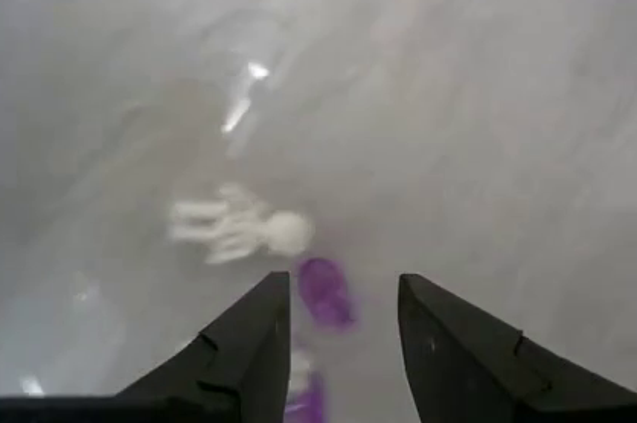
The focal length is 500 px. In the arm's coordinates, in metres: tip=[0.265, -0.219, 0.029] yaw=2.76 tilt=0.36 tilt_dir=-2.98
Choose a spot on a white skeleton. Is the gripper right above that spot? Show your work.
White skeleton: at (241, 227)
Where the gripper would land: (303, 259)
Gap right in the picture ≈ -0.019 m
Gap up in the picture ≈ 0.012 m
Picture right, in the arm's axes = (cos(yaw), sin(yaw)) = (cos(2.76), sin(2.76)) = (-0.928, 0.372)
Picture up, in the arm's axes = (-sin(yaw), cos(yaw)) = (-0.372, -0.928)
Move = gap right × picture right + gap up × picture up = -0.019 × (-0.928, 0.372) + 0.012 × (-0.372, -0.928) = (0.013, -0.018) m
Goal = tip + move = (0.265, -0.219) + (0.013, -0.018) = (0.278, -0.237) m
Length of the move = √(0.013² + (-0.018)²) = 0.022 m
Lined up (within 0.02 m)? 0.022 ≥ 0.02, so no
